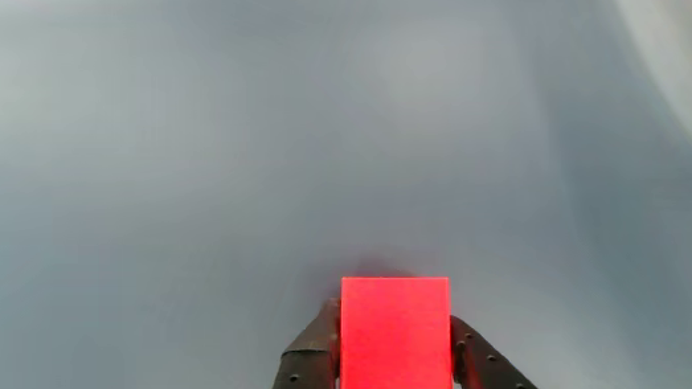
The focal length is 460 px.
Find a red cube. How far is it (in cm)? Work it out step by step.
Pixel: (394, 319)
Edge pixels: (340, 336), (449, 336)
Size in pixels = 449 - 340 = 109 px
Real size ≈ 3.2 cm
Depth = focal length * real size / size in pixels = 460 * 3.2 / 109 = 13.5 cm
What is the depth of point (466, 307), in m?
0.18
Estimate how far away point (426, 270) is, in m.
0.18
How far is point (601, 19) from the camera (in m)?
0.21
